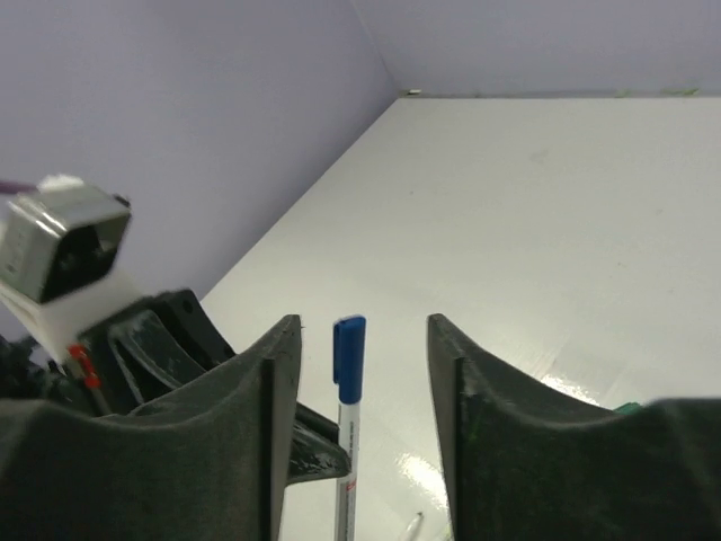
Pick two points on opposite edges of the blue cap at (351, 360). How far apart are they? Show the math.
Real span ≈ 1.3 cm
Opposite edges: (334, 360), (363, 360)
Apparent span = 363 − 334 = 29 px
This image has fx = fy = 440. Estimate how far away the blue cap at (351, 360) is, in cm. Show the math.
Distance = focal length × real span / apparent span = 440 × 1.3 / 29 = 19.7 cm
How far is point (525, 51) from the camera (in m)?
0.633
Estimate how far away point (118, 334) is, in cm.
18.5
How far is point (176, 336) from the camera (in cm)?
21.2
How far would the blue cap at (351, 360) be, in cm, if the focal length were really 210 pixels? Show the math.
Distance = focal length × real span / apparent span = 210 × 1.3 / 29 = 9.4 cm
